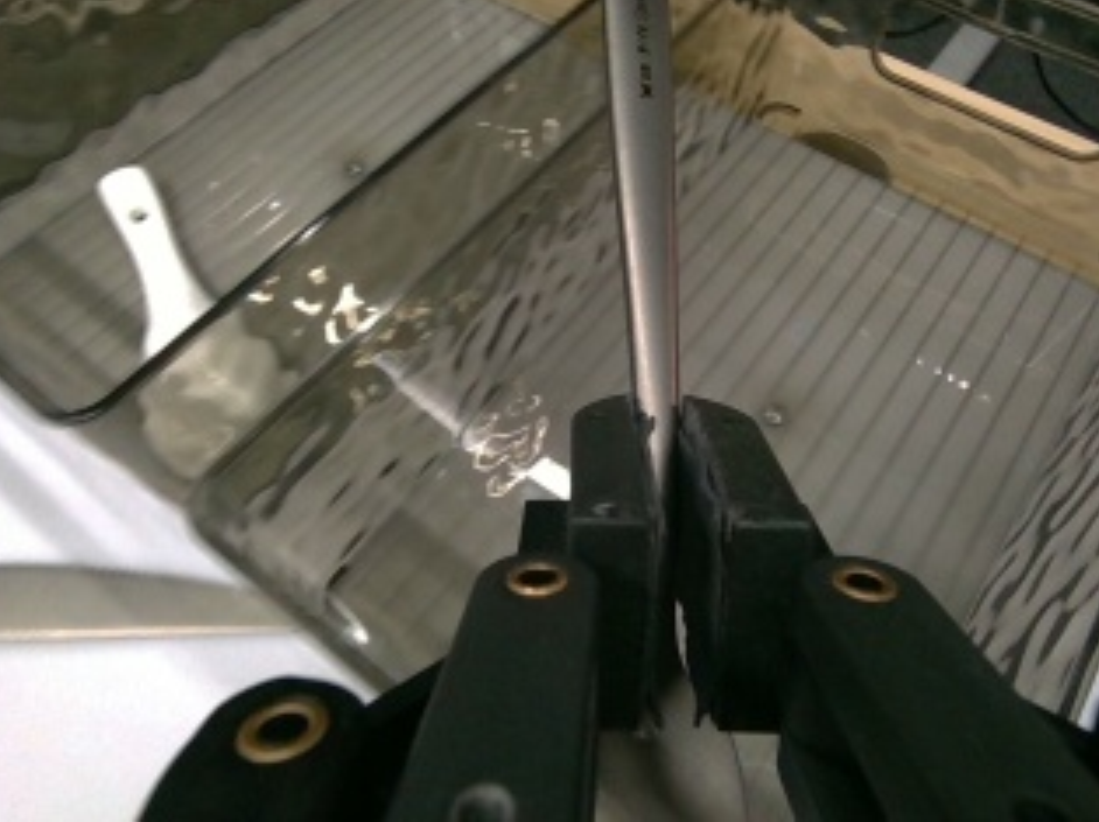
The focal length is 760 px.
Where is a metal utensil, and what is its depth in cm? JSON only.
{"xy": [15, 603], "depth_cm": 20.9}
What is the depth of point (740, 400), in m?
0.240
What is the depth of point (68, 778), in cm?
19.1
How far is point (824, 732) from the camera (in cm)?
6.5
